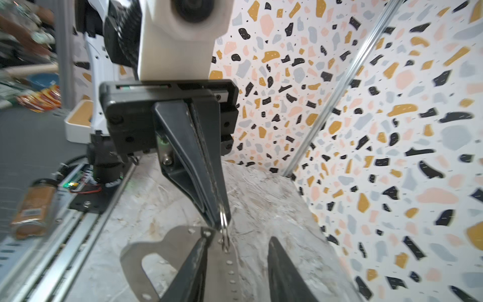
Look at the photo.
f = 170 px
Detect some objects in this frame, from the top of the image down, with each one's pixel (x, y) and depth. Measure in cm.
blue bowl: [38, 82], 64.8 cm
orange plastic package: [48, 99], 61.2 cm

